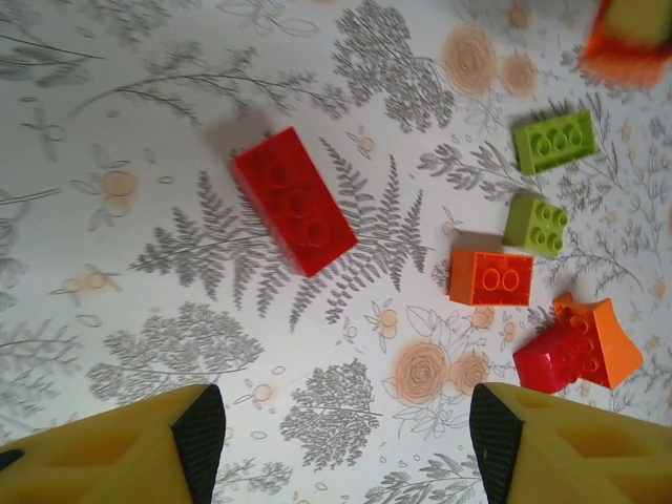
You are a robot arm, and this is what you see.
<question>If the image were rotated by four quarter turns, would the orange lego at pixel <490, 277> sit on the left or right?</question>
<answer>right</answer>
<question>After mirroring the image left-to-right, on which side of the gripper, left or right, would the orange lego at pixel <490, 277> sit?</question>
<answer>left</answer>
